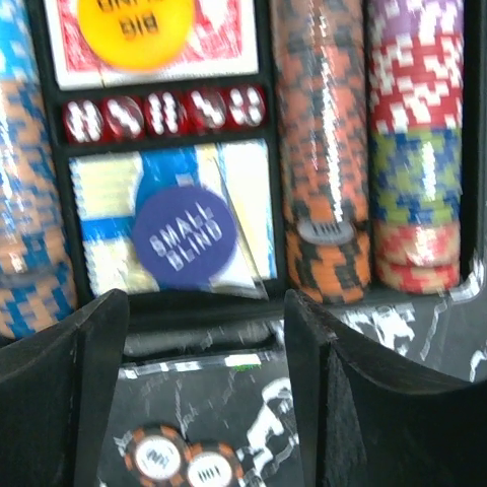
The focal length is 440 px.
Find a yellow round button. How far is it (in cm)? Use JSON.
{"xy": [137, 30], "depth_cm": 18.3}
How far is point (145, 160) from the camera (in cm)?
20.1
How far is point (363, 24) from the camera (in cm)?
19.3
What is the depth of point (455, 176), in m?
0.194
